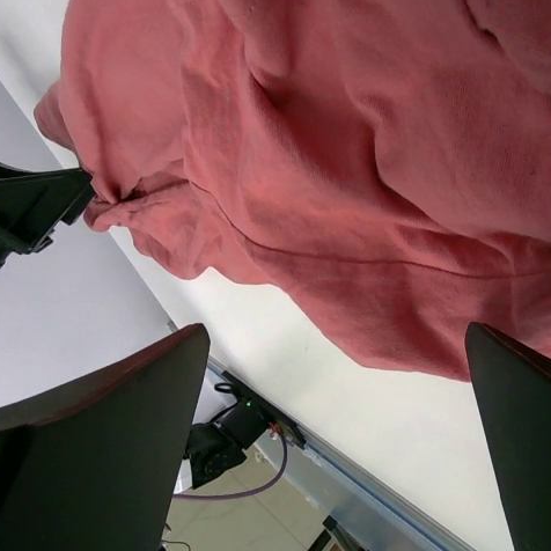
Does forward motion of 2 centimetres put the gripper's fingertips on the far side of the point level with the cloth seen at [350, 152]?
no
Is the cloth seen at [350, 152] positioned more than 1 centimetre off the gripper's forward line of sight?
yes
